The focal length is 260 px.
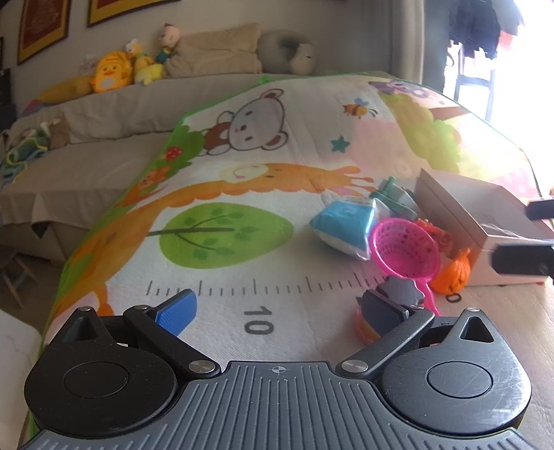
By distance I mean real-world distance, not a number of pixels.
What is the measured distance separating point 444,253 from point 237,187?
12.47 inches

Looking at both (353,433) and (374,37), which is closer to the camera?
(353,433)

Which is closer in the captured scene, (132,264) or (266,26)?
(132,264)

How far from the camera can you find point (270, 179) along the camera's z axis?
0.45 meters

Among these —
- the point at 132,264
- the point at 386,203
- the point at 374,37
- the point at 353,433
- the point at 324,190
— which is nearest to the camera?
the point at 353,433

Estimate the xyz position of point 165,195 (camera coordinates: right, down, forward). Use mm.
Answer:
(-195, -58, 421)

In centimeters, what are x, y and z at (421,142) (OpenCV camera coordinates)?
(33.5, -20.0, 51.0)

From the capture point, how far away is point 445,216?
283 millimetres

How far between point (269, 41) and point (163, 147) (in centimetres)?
81.4

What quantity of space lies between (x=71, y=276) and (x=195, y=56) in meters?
1.15

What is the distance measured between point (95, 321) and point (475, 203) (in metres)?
0.53

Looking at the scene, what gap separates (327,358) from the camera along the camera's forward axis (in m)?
0.17

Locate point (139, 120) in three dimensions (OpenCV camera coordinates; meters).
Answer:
(-0.711, -0.558, 1.117)

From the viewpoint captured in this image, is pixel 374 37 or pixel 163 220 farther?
pixel 374 37

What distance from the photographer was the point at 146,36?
1.04 metres

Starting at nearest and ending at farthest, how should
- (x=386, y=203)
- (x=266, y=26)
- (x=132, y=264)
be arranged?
(x=132, y=264) → (x=386, y=203) → (x=266, y=26)

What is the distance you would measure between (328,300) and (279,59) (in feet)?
4.05

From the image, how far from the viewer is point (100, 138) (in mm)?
1144

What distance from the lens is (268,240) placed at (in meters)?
0.30

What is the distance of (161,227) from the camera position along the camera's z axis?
12.41 inches

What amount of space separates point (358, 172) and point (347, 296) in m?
0.36

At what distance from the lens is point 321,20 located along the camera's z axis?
3.427 ft

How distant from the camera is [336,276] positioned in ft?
0.83
